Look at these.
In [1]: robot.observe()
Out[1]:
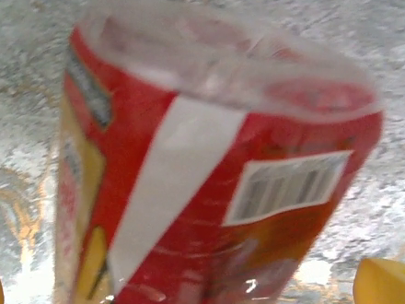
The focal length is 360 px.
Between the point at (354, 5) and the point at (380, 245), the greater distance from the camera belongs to the point at (380, 245).
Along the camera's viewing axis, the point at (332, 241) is 13cm out.
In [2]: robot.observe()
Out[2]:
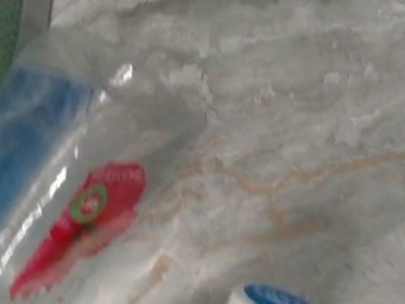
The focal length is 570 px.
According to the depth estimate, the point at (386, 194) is 17cm from the camera.
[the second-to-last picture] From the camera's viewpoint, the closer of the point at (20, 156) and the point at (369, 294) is the point at (369, 294).
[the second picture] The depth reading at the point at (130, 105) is 18cm.
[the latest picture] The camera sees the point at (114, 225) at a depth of 18cm.
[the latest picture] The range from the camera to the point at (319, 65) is 18cm.
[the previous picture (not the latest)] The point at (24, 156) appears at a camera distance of 13cm.
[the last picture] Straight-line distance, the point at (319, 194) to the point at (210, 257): 4cm.
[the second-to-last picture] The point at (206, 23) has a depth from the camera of 11cm.
